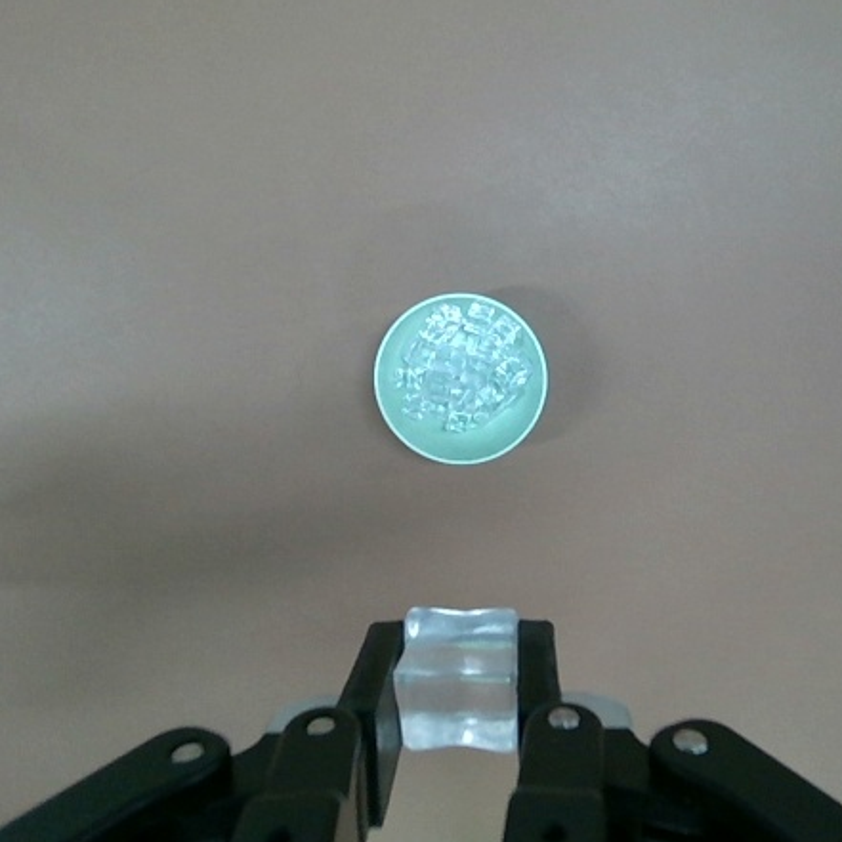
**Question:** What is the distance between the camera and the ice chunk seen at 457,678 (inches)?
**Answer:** Looks like 5.6 inches.

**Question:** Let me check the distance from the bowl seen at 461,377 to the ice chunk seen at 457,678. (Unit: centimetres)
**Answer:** Close to 47.1 centimetres.

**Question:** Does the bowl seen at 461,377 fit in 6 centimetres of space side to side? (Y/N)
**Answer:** N

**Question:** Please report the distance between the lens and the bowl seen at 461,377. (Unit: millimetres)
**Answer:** 607 millimetres from the camera.

